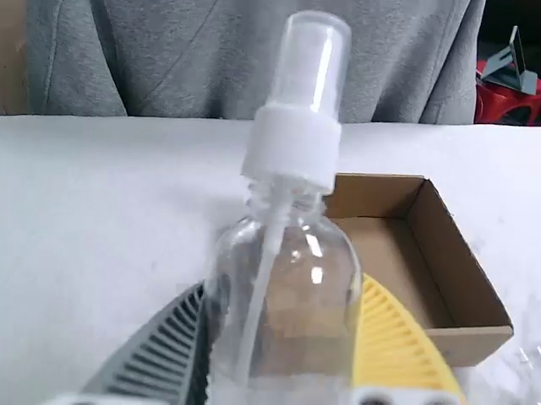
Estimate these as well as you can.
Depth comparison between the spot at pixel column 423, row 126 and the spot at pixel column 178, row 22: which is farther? the spot at pixel column 423, row 126
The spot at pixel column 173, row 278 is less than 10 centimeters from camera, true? nope
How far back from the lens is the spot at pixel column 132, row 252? 31.5 centimeters
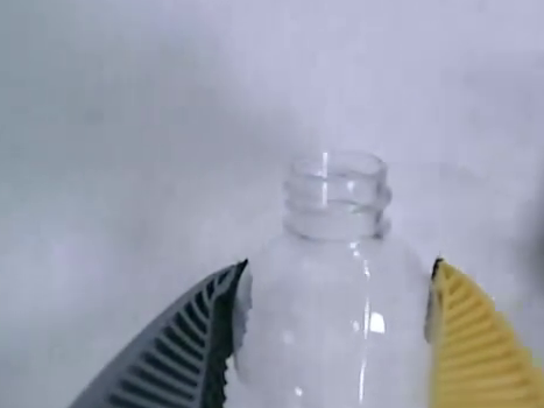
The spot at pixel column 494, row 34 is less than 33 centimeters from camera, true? yep
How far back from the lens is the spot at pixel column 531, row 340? 16.6 centimeters
